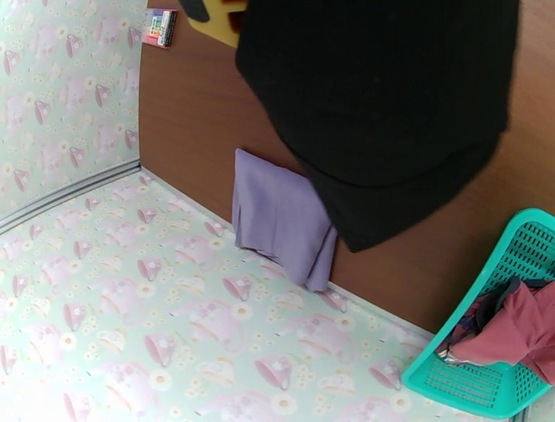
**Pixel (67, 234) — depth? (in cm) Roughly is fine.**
55 centimeters

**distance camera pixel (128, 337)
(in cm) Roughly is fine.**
39 centimeters

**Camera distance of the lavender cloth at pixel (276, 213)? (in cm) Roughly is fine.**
51 centimeters

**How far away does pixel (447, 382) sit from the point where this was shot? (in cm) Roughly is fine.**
37 centimeters

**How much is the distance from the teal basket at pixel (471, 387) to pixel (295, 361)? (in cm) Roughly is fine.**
33 centimeters

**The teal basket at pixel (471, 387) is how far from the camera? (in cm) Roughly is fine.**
35 centimeters

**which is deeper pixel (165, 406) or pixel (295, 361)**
Pixel (295, 361)

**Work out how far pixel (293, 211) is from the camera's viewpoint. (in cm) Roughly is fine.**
48 centimeters

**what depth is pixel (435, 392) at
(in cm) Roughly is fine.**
35 centimeters

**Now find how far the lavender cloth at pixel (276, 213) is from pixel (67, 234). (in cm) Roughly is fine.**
53 centimeters

